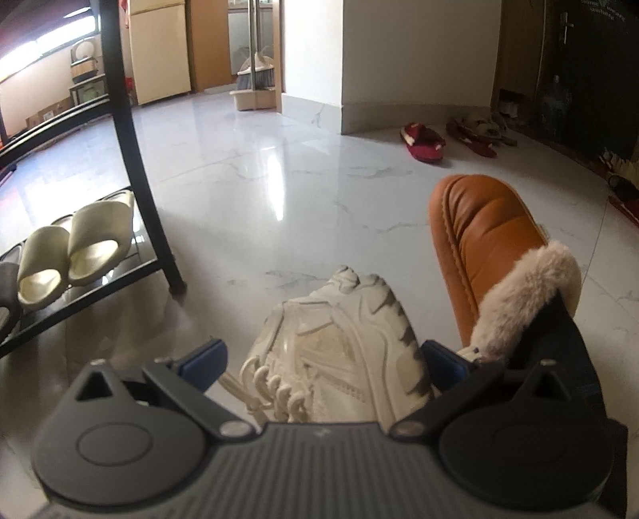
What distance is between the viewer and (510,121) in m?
1.458

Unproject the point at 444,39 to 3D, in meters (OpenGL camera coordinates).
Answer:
(0.491, 0.923, -0.824)

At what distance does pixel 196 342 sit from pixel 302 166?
49.4cm

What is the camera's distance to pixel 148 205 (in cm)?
28.2

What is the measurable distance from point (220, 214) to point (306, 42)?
74.5 cm

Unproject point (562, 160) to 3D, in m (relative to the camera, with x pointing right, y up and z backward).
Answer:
(1.133, 0.525, -0.966)

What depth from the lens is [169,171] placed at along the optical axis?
0.689 m

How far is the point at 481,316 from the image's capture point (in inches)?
8.86

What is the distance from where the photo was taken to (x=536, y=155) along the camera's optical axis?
0.922m

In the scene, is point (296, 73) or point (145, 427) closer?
point (145, 427)

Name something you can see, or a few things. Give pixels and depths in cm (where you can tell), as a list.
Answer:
- floor (260, 200): 54.2 cm
- grey shoe (7, 292)

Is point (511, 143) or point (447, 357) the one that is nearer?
point (447, 357)

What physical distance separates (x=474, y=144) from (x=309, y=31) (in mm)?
672

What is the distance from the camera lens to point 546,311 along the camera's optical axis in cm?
18.2

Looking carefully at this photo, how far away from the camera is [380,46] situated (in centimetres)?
73.5

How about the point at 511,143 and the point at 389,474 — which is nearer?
the point at 389,474

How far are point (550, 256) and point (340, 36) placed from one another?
84.3 cm

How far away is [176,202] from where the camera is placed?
1.810 feet
